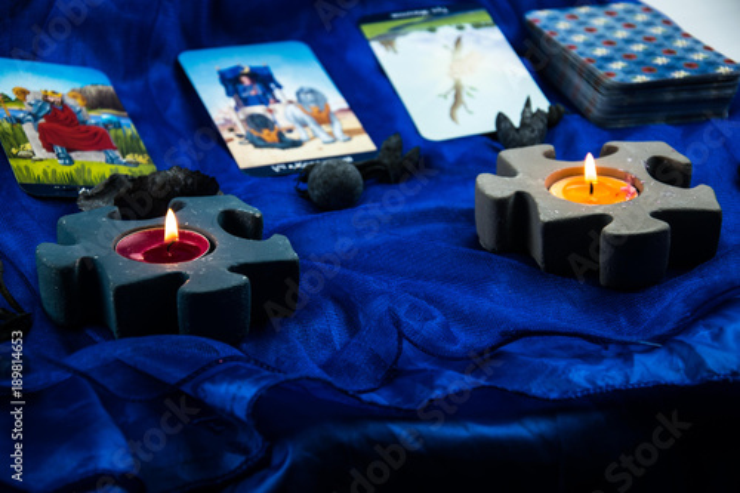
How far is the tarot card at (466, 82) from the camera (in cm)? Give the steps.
Edge pixels: (359, 23), (549, 106)
Real span ≈ 10.9 cm
Span in the image = √((549 - 359)² + (106 - 23)²) = 207 px
Focal length ≈ 1710 px
Depth = focal length × real span / span in the image = 1710 × 10.9 / 207 = 90.0 cm
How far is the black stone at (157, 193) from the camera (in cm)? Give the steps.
Edge pixels: (77, 202), (219, 185)
Real span ≈ 6.3 cm
Span in the image = √((219 - 77)² + (202 - 185)²) = 143 px
Depth = focal length × real span / span in the image = 1710 × 6.3 / 143 = 75.3 cm
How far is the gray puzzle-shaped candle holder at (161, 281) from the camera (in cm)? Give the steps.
Edge pixels: (36, 268), (300, 268)
Real span ≈ 10.6 cm
Span in the image = 300 - 36 = 264 px
Depth = focal length × real span / span in the image = 1710 × 10.6 / 264 = 68.7 cm
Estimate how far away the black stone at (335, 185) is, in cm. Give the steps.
Edge pixels: (306, 185), (363, 185)
Real span ≈ 2.7 cm
Span in the image = 363 - 306 = 57 px
Depth = focal length × real span / span in the image = 1710 × 2.7 / 57 = 81.0 cm
